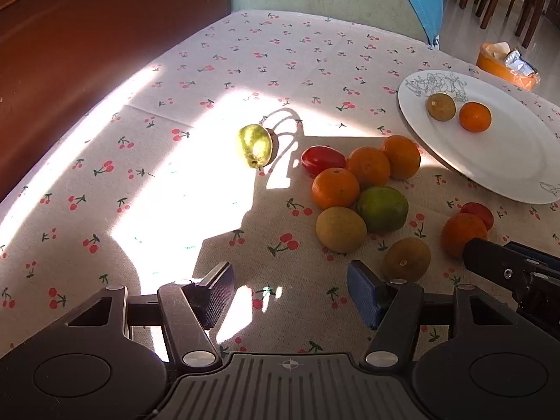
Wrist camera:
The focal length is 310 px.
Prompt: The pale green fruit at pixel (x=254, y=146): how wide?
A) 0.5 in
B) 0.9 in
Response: B

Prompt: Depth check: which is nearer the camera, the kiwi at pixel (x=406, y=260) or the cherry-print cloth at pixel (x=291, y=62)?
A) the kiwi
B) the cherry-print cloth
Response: A

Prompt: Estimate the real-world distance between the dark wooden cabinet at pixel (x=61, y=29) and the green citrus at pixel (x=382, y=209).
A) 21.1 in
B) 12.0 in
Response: B

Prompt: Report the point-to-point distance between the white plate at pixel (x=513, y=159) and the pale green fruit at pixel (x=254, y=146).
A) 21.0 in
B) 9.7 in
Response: B

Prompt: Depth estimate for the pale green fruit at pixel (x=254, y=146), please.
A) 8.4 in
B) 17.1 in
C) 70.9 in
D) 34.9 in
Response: A

